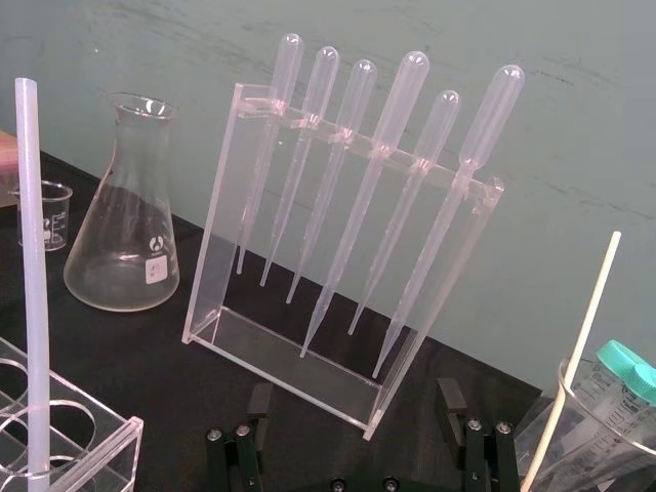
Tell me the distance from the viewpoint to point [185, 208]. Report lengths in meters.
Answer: Its depth is about 0.797 meters.
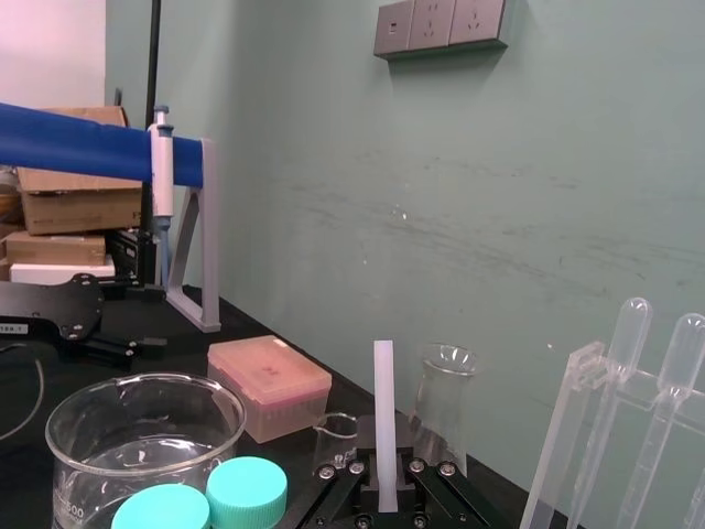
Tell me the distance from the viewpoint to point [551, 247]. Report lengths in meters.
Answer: Its depth is about 0.637 meters.
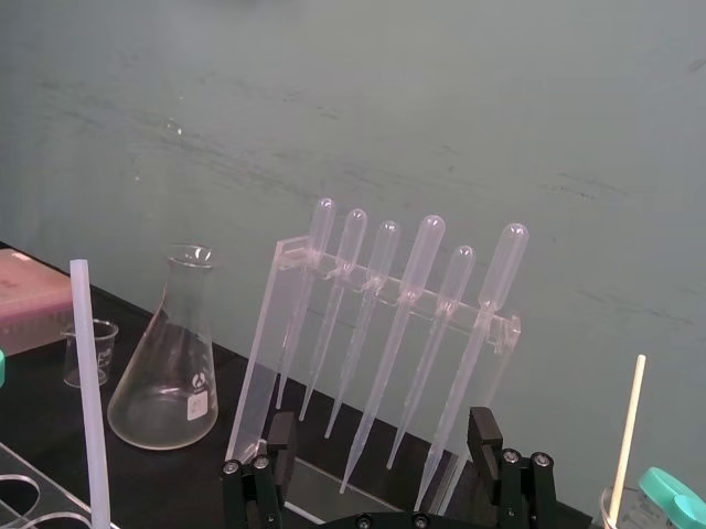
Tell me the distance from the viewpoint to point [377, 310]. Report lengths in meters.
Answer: Its depth is about 0.694 meters.
